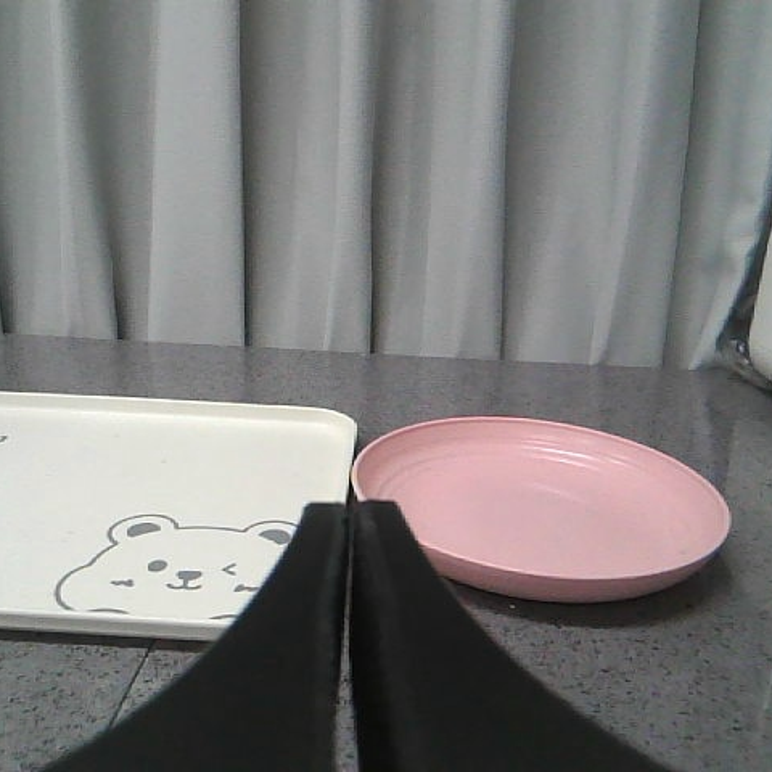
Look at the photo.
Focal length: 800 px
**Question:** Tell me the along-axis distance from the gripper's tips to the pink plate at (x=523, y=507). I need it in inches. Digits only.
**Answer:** 11.7

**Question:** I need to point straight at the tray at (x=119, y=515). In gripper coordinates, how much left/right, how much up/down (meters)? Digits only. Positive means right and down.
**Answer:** [-0.125, 0.166]

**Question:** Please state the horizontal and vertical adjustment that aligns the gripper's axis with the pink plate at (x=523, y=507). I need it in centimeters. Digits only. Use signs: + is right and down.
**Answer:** [10.2, 17.2]

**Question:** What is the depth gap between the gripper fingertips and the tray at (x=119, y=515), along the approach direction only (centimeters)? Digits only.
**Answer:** 28.2

